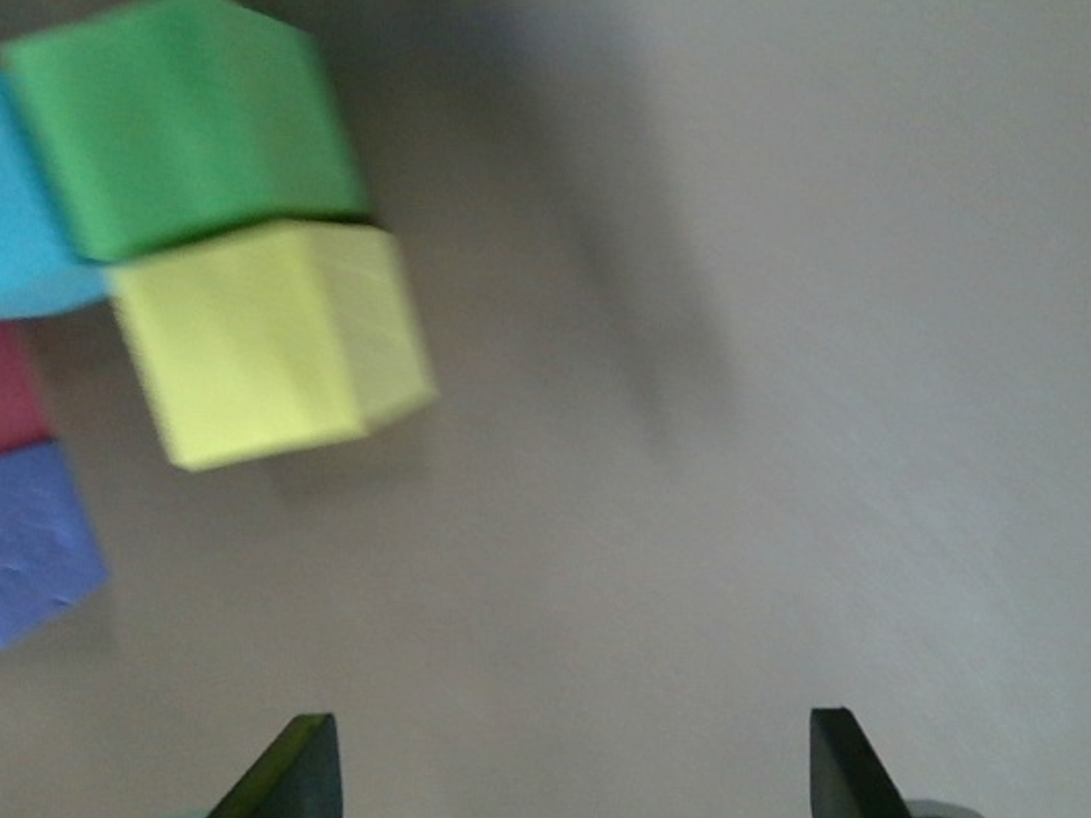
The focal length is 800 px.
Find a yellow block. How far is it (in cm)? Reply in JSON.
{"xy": [273, 335], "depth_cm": 22.0}
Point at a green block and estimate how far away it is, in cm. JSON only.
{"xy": [180, 116], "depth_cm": 21.8}
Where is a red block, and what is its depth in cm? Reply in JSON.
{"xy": [1, 405], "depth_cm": 28.9}
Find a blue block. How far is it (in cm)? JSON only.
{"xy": [34, 560], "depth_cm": 28.9}
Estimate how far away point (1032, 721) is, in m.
0.30
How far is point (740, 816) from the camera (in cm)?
31.8
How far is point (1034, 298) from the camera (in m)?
0.27
